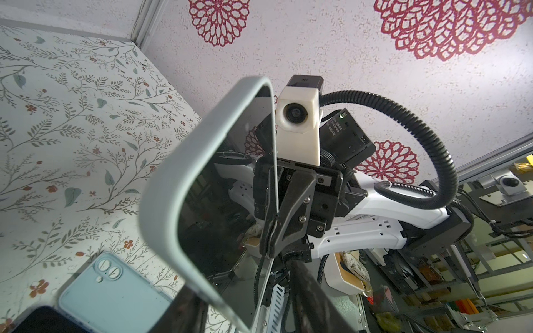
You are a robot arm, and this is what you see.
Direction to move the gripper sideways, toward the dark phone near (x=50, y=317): left.
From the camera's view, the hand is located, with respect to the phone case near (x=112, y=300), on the right.
